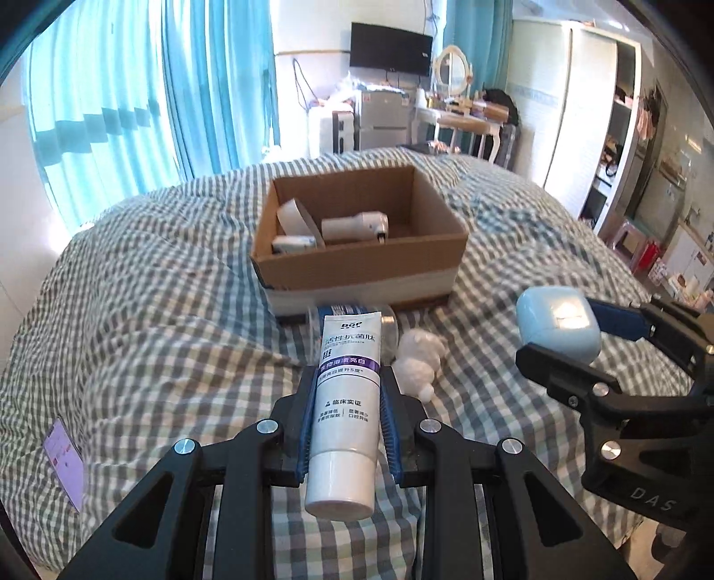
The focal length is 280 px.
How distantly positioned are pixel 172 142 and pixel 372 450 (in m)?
2.493

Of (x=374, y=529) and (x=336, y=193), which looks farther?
(x=336, y=193)

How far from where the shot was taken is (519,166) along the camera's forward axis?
2.126 m

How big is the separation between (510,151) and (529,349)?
2.901 m

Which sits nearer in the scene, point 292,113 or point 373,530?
point 373,530

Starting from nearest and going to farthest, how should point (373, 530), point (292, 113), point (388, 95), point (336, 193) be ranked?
point (373, 530), point (336, 193), point (388, 95), point (292, 113)

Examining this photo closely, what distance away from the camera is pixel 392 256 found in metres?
0.260

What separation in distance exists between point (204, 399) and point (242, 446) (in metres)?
0.150

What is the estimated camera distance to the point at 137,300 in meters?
0.249

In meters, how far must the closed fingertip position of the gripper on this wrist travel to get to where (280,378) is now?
0.137

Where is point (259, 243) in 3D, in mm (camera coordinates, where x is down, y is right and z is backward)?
(-65, -91, -270)

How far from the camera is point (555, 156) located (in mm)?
1694

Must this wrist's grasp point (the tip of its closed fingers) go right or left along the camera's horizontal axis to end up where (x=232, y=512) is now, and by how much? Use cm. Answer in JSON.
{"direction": "left", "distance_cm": 2.4}

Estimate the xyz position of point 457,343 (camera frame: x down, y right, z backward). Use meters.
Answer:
(0.043, 0.127, -0.295)

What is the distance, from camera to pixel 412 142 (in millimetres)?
2011

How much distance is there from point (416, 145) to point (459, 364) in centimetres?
185.3

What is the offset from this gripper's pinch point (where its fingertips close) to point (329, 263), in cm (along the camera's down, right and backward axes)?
(-7.5, -1.6, -12.5)

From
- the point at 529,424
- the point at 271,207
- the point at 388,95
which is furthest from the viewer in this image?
the point at 388,95

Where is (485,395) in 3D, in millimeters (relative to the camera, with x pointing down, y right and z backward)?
(83, 129, -222)

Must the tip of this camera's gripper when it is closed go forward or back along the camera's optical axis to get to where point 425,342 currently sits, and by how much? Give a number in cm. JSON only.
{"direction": "forward", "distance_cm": 13.0}

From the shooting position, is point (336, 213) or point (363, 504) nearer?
point (363, 504)

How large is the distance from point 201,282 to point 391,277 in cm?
24.5

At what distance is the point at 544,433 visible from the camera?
151mm

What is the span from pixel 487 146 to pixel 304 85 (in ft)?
5.719

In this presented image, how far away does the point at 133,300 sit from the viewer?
249 millimetres

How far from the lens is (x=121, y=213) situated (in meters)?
0.400

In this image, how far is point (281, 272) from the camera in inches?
10.12
